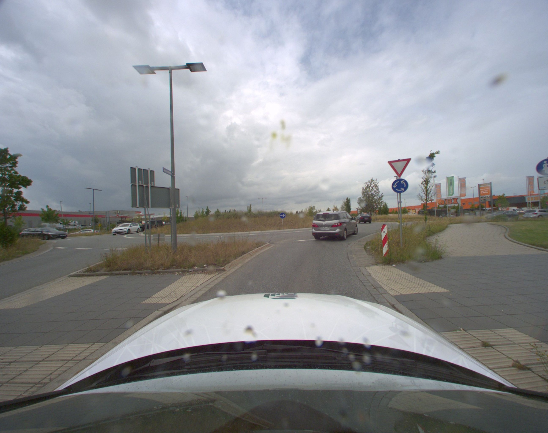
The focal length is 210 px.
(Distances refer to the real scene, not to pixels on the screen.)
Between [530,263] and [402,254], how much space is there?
2725mm

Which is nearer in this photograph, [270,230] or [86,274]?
[86,274]

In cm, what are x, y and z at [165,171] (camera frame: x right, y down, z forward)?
(-380, -145, 694)

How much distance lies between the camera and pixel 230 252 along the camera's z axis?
7.38 metres

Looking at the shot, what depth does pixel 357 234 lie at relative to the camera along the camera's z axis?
43.3 feet

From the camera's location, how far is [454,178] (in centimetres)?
4586

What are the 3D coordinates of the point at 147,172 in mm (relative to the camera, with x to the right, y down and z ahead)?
(-5257, -1699, 8244)

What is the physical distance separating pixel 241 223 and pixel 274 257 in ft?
49.1

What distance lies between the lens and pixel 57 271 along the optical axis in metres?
6.53

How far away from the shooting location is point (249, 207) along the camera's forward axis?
28.7m

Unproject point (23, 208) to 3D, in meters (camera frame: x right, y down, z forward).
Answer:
(-16.32, -0.41, 13.16)

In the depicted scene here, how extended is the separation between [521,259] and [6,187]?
24.2 m

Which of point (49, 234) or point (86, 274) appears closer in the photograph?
point (86, 274)

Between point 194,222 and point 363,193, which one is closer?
point 194,222

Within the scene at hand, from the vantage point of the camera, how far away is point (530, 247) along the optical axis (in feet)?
22.4

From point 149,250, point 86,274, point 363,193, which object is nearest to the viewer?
point 86,274

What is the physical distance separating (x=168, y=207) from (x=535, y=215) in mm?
45012

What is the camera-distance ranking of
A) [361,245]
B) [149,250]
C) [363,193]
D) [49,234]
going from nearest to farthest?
[149,250] → [361,245] → [49,234] → [363,193]

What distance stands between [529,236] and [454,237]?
2.37 metres

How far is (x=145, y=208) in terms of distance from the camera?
26.6 ft

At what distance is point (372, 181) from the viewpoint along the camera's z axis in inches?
2173

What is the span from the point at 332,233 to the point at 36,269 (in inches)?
457

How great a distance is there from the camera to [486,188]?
42163mm
